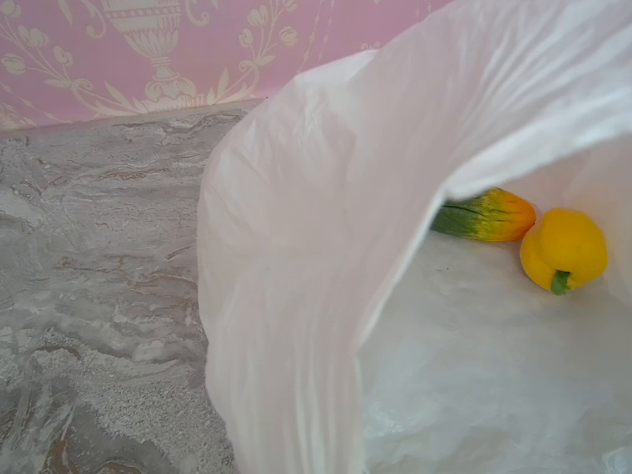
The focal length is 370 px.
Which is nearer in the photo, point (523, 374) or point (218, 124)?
point (523, 374)

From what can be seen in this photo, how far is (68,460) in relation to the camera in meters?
0.274

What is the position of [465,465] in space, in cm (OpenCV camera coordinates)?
(10.8, 15.3, 25.9)

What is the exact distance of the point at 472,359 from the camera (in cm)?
30.5

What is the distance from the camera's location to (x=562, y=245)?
1.001 feet

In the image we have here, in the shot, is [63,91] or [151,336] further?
[63,91]

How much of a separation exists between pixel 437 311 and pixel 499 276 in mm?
76

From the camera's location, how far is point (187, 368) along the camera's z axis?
1.014 ft

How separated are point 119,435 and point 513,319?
33.1 centimetres

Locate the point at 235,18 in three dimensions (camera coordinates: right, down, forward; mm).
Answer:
(-96, -249, 470)

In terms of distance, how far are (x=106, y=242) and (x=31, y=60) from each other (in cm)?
24.6

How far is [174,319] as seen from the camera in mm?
335

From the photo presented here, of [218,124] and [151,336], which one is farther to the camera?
[218,124]

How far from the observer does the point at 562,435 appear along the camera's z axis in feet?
0.881

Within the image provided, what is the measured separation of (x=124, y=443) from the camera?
10.96 inches

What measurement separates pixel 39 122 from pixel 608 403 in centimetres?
69.0

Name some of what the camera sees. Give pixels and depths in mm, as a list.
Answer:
- yellow round fruit [563, 248]: 304 mm

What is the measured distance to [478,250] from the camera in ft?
1.218
